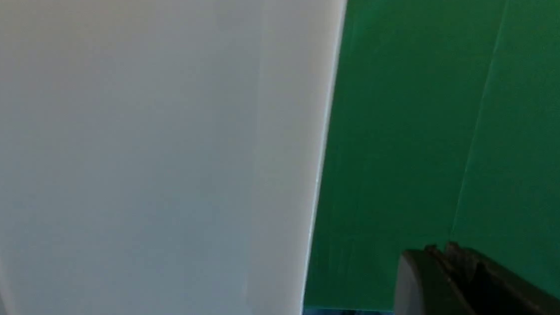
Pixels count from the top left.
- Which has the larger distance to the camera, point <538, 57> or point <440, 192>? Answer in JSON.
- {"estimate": "point <440, 192>"}
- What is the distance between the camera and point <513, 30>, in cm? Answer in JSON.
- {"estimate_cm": 62.3}
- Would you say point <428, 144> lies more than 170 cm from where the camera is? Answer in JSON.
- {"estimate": false}
